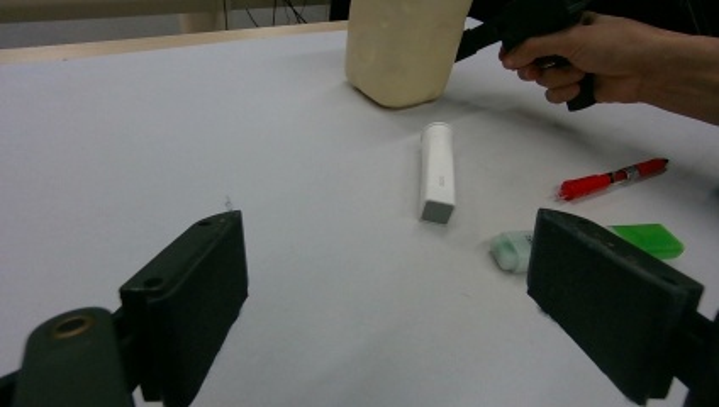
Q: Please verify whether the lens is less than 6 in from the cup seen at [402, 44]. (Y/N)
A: N.
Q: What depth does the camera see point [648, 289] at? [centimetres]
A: 6.7 cm.
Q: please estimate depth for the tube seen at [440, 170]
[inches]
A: 9.7 in.
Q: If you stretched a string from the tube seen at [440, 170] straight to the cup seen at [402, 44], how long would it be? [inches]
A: 4.8 in.
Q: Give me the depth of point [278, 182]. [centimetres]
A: 24.5 cm.
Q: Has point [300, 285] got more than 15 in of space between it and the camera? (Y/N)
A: N.
